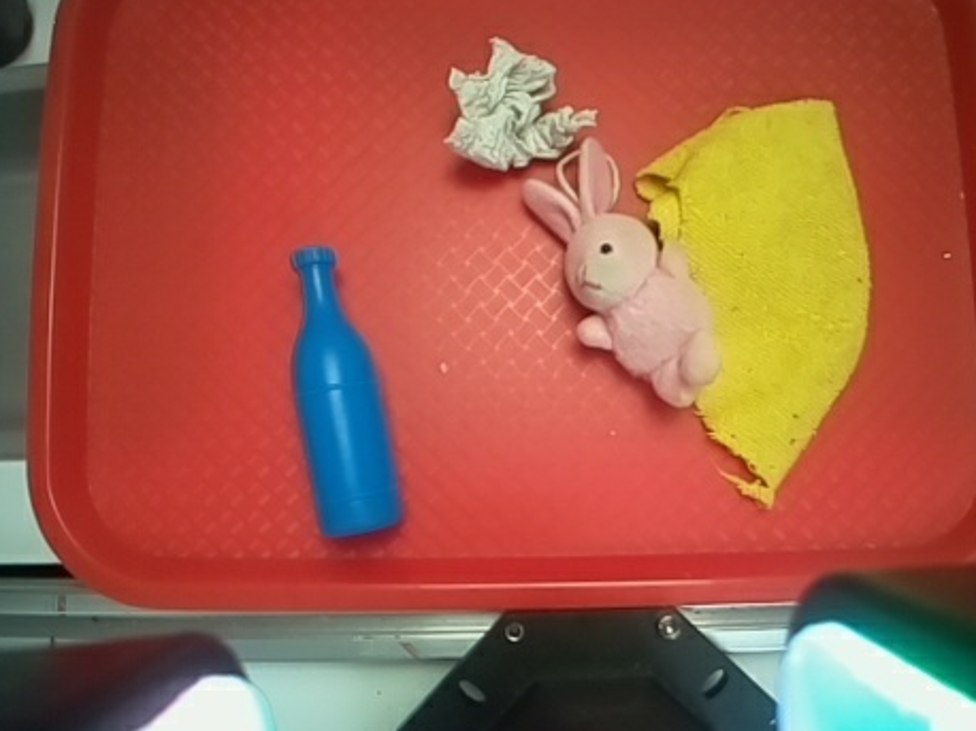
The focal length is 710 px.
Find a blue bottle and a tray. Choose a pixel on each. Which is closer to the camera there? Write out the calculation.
Blue bottle: pixel (346, 403), depth ~ 25.8 cm
Tray: pixel (209, 99), depth ~ 28.8 cm
Depths: 25.8 < 28.8
Answer: blue bottle
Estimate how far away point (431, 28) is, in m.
0.29
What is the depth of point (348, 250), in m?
0.29
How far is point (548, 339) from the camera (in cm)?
28.7
